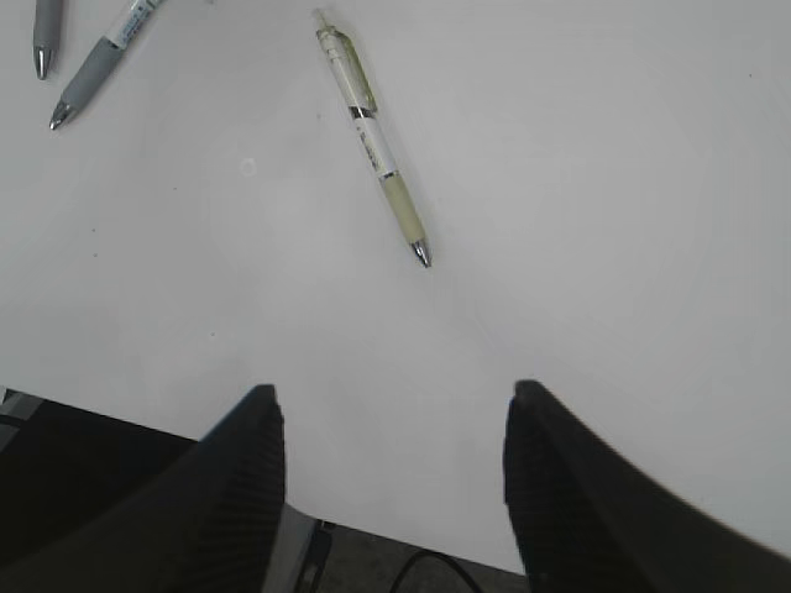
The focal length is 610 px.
* **alignment offset from the tool axis to the cream pen at pixel (372, 141):** 0.6 cm left; 0.3 cm up
